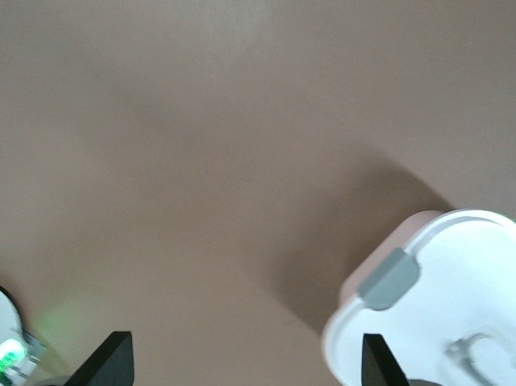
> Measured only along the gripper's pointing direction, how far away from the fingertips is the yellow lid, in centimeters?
I can't tell, because I don't see any yellow lid.
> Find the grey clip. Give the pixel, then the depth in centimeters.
(390, 279), 37.8 centimeters
